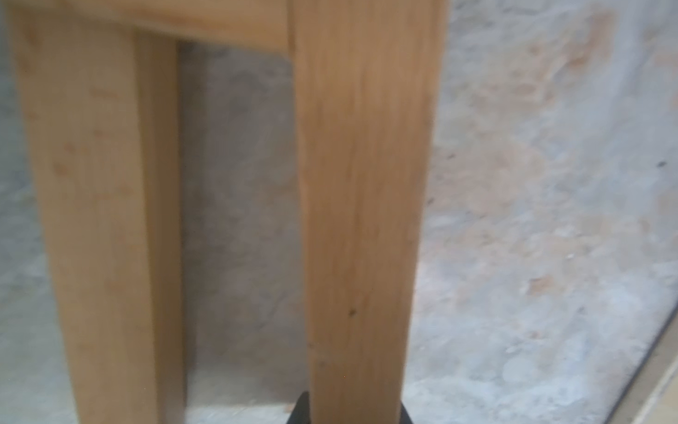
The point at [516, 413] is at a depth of 11 cm.
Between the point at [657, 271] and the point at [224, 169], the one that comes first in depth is the point at [224, 169].
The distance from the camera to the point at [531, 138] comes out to 7 cm.
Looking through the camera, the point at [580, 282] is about 9 cm away.
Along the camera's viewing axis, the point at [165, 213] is 7 cm out.
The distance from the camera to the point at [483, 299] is 9 cm.
